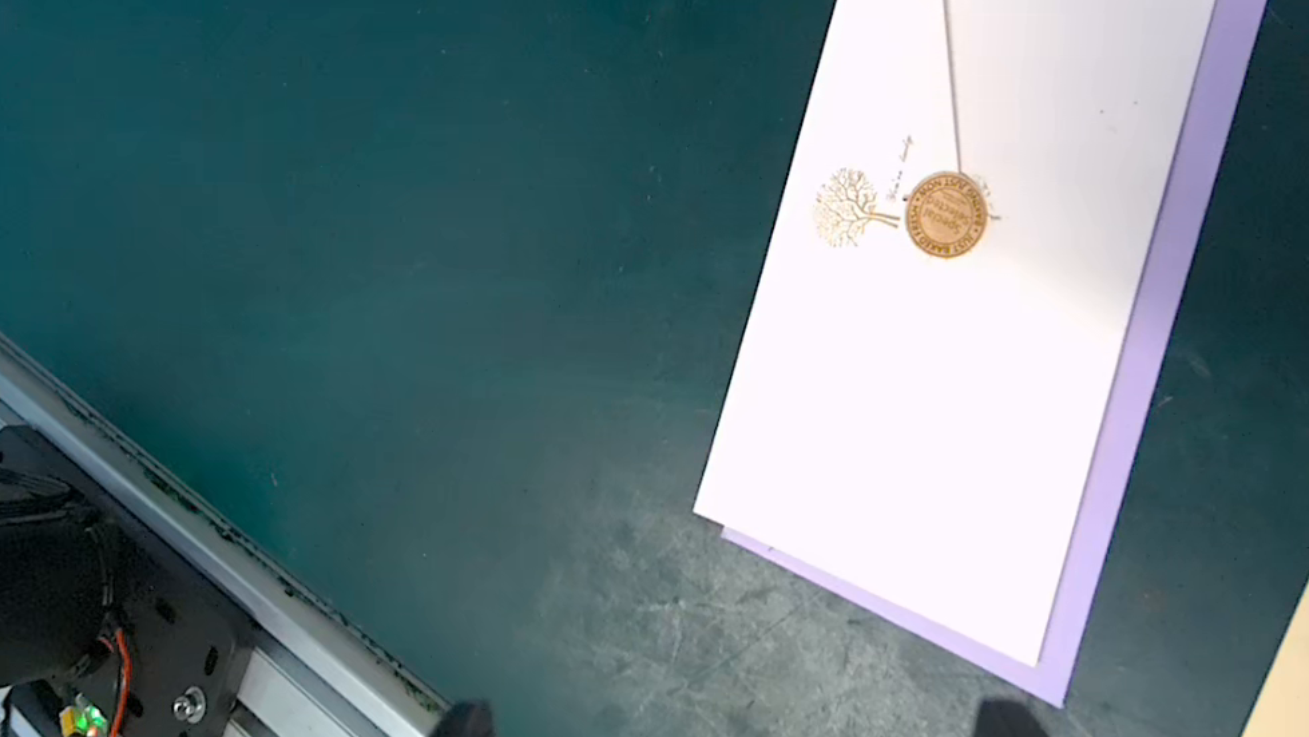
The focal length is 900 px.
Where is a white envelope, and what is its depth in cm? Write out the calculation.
Position in the image: (907, 432)
Edge pixels: (790, 169), (1140, 266)
Apparent size = sqrt((1140 - 790)**2 + (266 - 169)**2) = 363 px
True size ~ 11.1 cm
Distance from the camera = focal length * true size / apparent size = 900 * 11.1 / 363 = 27.5 cm
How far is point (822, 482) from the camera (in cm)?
28.8
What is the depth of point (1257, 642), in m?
0.24
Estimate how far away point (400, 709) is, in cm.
34.4
